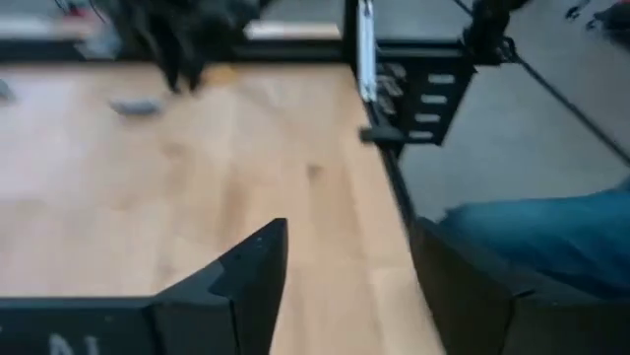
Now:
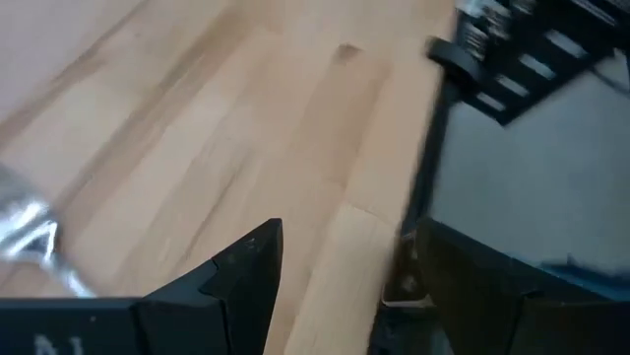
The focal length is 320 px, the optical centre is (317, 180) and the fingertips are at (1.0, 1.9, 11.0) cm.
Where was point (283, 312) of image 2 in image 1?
out of view
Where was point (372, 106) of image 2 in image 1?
[350, 195]
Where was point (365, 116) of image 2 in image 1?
[350, 204]
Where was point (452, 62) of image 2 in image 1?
[380, 137]
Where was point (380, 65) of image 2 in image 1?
[340, 169]
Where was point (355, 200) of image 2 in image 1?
[376, 263]
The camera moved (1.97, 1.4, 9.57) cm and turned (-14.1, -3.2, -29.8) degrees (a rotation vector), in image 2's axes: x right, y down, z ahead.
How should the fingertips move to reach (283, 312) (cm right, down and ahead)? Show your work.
In image 1: out of view, so can't triangulate
Depth ≈ 17.6 cm
Right of the camera = (x - centre x) · depth / focal length = (283 - 317) · 17.6 / 320 = -1.9 cm
Down from the camera = (y - centre y) · depth / focal length = (312 - 180) · 17.6 / 320 = 7.3 cm
Offset = (right, down, depth) - fingertips = (-1.9, 7.3, 17.6) - (1.0, 1.9, 11.0) = (-2.9, 5.4, 6.6) cm
Between the fingers? no
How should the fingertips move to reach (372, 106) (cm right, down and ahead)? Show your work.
In image 1: (350, 195)
Lens distortion: small
Without the rotation = (350, 195) rotated by (14.1, 3.2, 29.8) degrees = (376, 138)
Parallax in y = 138 - 106 = 32 px
Pixels from centre = 138 - 180 = -42 px
Depth = (focal length · move down - pixels from centre · move ahead) / parallax = (320 · 1.4 - (-42) · 9.57) / 32 = (448 - (-401.94)) / 32 = 849.94 / 32 = 26.6 cm
Right of the camera = (x - centre x) · depth / focal length = (372 - 317) · 26.6 / 320 = 4.6 cm
Down from the camera = (y - centre y) · depth / focal length = (106 - 180) · 26.6 / 320 = -6.2 cm
Offset = (right, down, depth) - fingertips = (4.6, -6.2, 26.6) - (1.0, 1.9, 11.0) = (3.6, -8.1, 15.6) cm
Between the fingers? no
